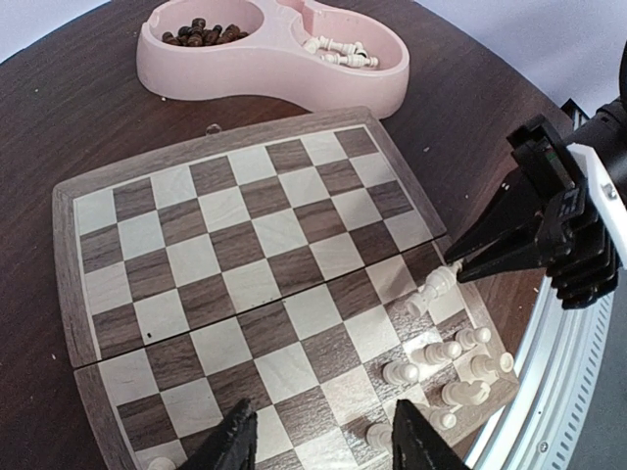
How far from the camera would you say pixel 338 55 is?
0.32 metres

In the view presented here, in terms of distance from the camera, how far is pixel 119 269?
0.614 feet

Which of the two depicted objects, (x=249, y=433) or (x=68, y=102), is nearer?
(x=249, y=433)

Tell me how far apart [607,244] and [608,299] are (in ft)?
1.17

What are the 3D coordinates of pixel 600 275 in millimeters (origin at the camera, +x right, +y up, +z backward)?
(93, -10, -83)

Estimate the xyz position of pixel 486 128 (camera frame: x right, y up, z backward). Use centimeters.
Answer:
(20.8, 14.8, -36.7)

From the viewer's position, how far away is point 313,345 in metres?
0.20

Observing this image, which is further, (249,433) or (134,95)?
(134,95)

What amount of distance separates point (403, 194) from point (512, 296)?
0.480 ft

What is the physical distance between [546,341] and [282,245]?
0.27 metres

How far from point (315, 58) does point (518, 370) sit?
1.121 ft

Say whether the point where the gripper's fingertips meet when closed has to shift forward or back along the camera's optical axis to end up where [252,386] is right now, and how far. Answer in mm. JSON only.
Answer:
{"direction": "forward", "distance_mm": 86}

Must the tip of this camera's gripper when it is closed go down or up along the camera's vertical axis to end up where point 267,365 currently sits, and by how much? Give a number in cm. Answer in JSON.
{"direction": "down", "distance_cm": 1.9}

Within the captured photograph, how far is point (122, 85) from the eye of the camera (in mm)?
278

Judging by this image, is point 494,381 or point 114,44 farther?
point 114,44

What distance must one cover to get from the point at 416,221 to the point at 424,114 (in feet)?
0.56

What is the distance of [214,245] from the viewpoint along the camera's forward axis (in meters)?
0.21

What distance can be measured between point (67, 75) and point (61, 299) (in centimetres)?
28.5

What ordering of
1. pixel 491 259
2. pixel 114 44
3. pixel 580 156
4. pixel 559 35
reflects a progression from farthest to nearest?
pixel 559 35 > pixel 114 44 > pixel 491 259 > pixel 580 156

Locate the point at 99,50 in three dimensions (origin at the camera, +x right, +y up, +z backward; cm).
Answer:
(-27.6, 24.1, -29.5)

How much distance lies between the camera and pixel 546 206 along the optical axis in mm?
151

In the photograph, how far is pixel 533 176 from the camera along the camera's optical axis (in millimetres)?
150

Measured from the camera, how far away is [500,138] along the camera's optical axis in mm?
367

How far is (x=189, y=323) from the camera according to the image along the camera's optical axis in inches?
7.29

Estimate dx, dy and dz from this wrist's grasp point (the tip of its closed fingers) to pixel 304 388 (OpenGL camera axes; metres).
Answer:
(-0.012, -0.033, -0.092)

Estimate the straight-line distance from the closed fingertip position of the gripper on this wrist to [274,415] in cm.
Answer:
9.9

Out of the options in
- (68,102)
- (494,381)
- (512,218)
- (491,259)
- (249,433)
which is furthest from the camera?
(68,102)
